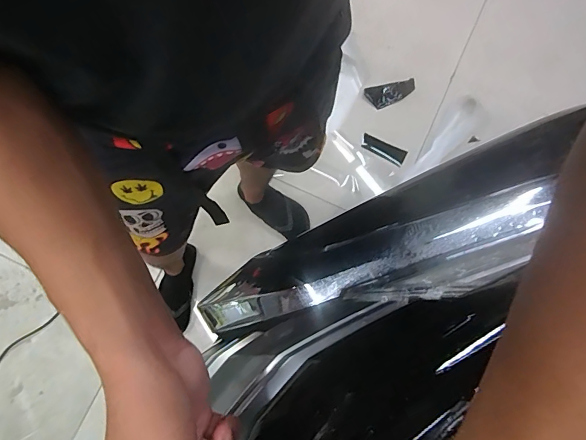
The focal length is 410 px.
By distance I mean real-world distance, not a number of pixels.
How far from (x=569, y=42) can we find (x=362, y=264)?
1.59 meters

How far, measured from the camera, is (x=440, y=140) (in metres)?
1.41

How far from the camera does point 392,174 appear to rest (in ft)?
4.63

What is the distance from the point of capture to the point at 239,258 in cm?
134.9

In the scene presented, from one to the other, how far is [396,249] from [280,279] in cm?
14.0

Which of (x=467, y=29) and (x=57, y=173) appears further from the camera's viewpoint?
(x=467, y=29)

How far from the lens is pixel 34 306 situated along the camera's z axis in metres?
1.35

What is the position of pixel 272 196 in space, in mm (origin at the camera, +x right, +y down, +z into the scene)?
(-67, -77, 1338)

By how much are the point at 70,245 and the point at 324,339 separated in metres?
0.21

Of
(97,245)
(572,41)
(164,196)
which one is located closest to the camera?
(97,245)

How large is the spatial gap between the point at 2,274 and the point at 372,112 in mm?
1351

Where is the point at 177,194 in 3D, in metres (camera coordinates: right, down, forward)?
(-0.163, -0.035, 0.584)

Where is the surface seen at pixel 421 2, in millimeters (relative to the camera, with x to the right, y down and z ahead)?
(474, -801, 1522)

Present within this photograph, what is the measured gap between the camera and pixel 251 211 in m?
1.34

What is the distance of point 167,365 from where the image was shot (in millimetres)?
258

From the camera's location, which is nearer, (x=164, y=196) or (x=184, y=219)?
(x=164, y=196)

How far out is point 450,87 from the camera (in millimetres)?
1455

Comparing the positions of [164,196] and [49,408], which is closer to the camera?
[164,196]

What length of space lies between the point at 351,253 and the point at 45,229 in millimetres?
265

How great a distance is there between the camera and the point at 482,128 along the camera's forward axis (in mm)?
1403

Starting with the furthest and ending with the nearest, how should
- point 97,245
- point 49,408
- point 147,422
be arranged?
point 49,408, point 97,245, point 147,422

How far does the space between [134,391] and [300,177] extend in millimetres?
1155

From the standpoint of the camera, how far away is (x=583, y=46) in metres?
1.47
